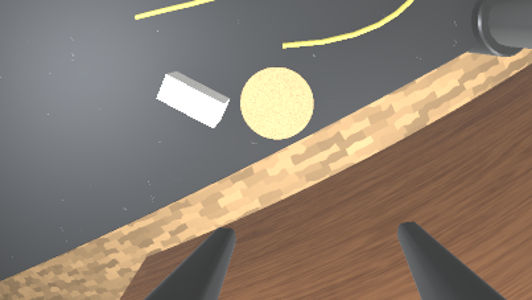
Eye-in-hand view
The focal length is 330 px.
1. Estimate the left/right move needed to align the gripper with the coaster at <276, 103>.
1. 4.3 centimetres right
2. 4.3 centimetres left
2
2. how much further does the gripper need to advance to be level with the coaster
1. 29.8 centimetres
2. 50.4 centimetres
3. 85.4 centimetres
1
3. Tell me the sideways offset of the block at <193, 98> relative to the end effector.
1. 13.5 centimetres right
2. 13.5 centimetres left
2
